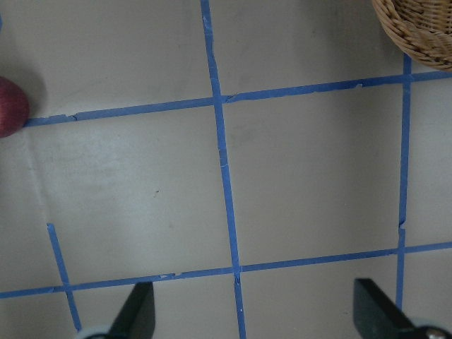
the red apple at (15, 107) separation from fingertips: 35.5 cm.
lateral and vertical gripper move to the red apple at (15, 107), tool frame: 25.5 cm to the left and 10.4 cm up.
